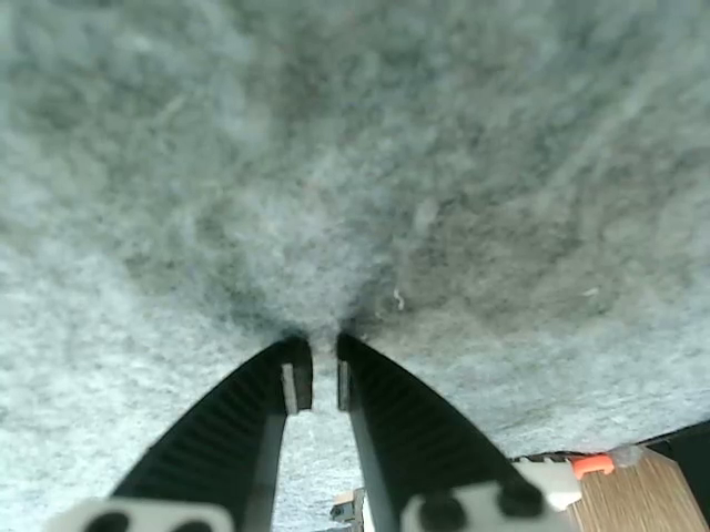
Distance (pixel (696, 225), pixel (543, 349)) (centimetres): 5
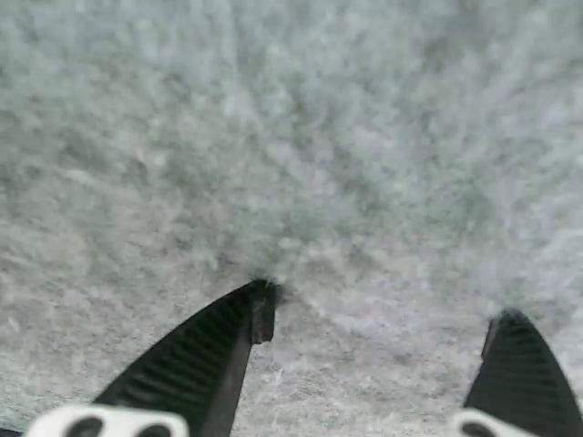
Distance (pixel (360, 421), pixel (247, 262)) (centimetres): 10
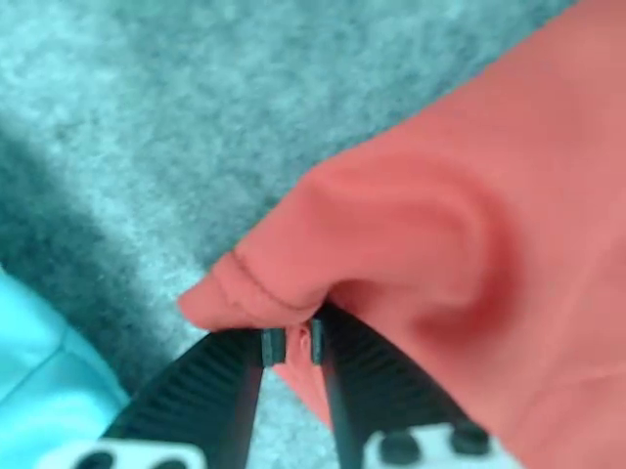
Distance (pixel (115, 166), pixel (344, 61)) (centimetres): 6
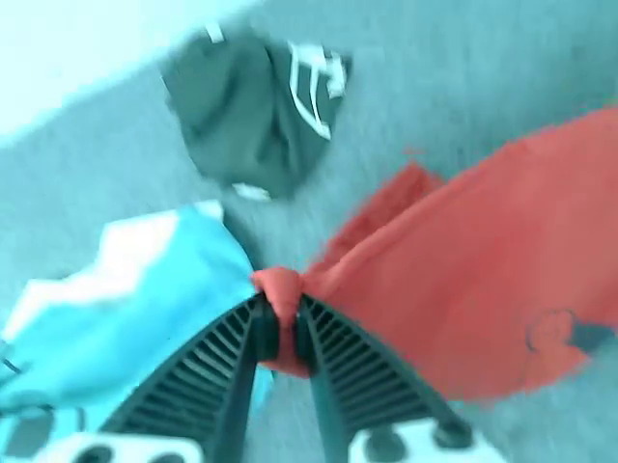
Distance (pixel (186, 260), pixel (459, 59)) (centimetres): 29
